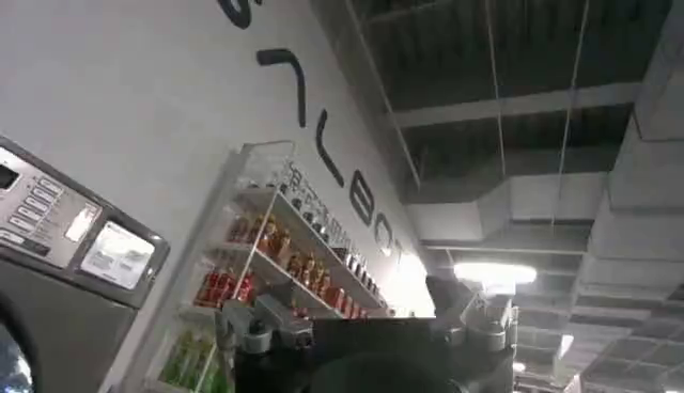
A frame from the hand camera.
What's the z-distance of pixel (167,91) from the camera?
about 166.7 cm
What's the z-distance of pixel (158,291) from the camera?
about 162.9 cm
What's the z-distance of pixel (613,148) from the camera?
about 436.6 cm
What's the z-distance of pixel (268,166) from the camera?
about 216.0 cm
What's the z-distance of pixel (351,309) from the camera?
about 271.1 cm
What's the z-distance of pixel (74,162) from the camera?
about 131.0 cm
